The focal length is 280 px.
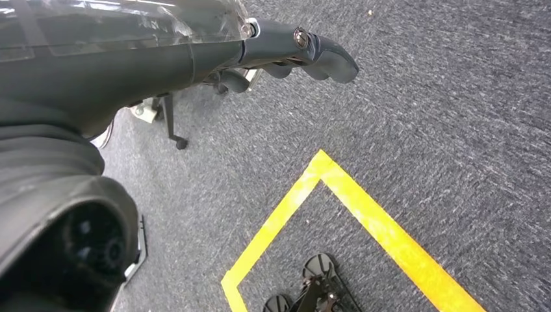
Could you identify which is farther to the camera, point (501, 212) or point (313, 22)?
point (313, 22)

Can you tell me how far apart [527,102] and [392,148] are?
0.698 ft

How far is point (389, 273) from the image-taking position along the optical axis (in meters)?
0.52

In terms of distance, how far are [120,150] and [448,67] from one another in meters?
2.00

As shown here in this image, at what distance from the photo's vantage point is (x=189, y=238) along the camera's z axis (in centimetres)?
106.6

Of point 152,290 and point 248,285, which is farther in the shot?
point 152,290

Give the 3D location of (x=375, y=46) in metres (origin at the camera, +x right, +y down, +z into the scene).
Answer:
(0.224, -0.241, 0.629)

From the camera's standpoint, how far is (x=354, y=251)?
0.57m

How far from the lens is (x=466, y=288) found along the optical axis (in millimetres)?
433

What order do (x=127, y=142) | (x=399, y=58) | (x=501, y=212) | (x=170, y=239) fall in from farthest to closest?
(x=127, y=142) > (x=170, y=239) > (x=399, y=58) > (x=501, y=212)

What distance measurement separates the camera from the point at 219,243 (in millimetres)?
918

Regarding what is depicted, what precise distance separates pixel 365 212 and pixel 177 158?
0.95 metres

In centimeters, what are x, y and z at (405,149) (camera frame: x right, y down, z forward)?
(24.9, -0.7, 53.7)

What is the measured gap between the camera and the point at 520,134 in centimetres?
41.8

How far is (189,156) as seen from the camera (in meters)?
1.19

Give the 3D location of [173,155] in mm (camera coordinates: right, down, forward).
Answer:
(-479, 7, 1306)

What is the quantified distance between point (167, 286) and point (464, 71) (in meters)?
1.20

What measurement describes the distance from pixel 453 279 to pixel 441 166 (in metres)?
0.19

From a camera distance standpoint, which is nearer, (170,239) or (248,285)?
(248,285)

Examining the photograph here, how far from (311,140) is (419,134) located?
0.26 m

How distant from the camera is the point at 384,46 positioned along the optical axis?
61.0 centimetres

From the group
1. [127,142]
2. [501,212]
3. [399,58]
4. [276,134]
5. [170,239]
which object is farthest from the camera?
[127,142]

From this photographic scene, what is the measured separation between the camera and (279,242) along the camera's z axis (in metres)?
0.73
